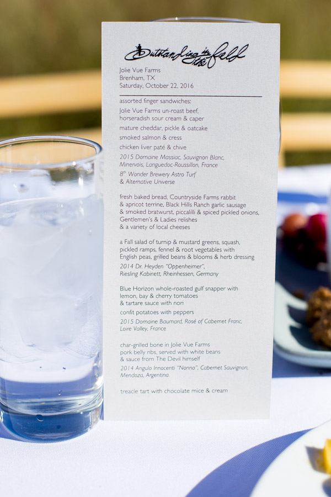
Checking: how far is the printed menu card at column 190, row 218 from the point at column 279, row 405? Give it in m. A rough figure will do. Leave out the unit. 0.13
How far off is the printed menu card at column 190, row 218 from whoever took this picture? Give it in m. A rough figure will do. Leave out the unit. 0.43
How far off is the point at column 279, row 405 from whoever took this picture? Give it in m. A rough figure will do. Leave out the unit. 0.46
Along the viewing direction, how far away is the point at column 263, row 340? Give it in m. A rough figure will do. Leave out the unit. 0.45
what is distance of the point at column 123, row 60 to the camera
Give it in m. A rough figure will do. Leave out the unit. 0.42
